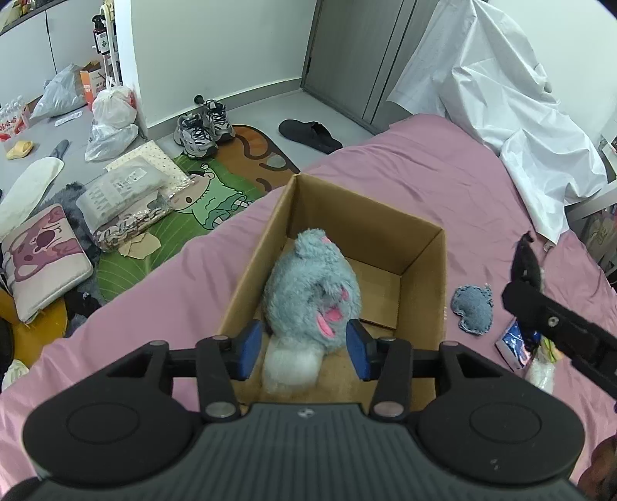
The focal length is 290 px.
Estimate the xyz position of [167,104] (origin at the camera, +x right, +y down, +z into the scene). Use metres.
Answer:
(-0.590, -0.654, 1.001)

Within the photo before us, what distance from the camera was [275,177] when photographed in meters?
1.029

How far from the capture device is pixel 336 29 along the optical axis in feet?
3.604

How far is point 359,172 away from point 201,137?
2.659 feet

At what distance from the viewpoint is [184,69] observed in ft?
3.045

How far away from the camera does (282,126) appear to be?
117.3 cm

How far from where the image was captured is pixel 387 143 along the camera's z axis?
0.472 metres

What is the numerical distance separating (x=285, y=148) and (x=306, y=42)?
71.5cm

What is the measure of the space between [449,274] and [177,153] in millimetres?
1082

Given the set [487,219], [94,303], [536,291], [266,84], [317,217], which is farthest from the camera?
[266,84]

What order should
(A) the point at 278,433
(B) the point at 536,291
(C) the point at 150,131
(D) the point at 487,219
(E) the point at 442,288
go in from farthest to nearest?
(C) the point at 150,131 > (D) the point at 487,219 > (E) the point at 442,288 > (B) the point at 536,291 > (A) the point at 278,433

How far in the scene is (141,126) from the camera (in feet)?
3.299

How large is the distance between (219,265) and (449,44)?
0.760 m

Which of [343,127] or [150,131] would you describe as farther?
[343,127]

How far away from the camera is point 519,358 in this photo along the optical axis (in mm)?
265

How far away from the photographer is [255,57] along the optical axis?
3.685ft

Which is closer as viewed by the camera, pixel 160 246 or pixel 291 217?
pixel 291 217

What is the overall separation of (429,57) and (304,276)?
753mm

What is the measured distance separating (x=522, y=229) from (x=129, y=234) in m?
1.017

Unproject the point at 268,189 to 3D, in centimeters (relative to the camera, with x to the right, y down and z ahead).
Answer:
(-12.7, -23.7, 99.0)

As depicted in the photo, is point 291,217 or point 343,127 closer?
point 291,217

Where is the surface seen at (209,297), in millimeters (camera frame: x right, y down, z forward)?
(-96, 40, 276)

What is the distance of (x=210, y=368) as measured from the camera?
0.078 meters
